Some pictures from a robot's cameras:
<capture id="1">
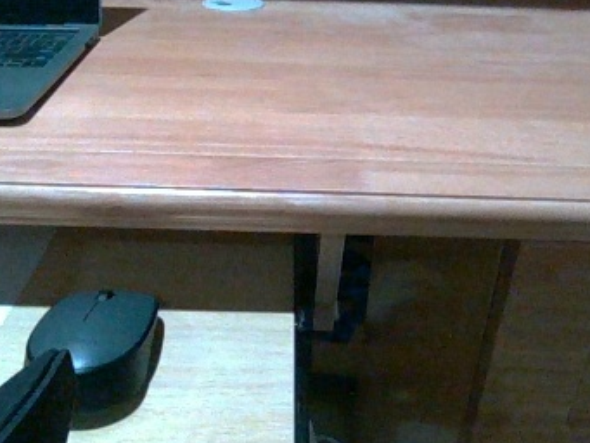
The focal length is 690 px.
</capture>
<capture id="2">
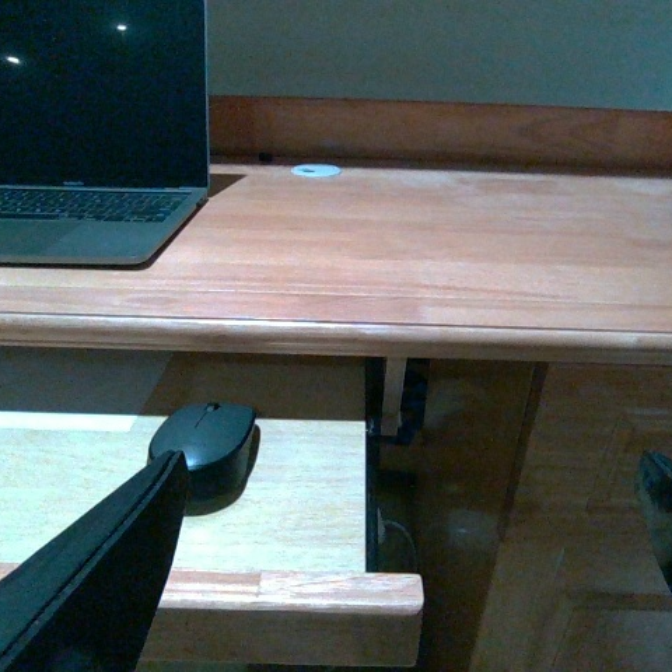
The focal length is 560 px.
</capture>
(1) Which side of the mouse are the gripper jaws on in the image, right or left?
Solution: Right
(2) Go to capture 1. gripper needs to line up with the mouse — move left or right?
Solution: Left
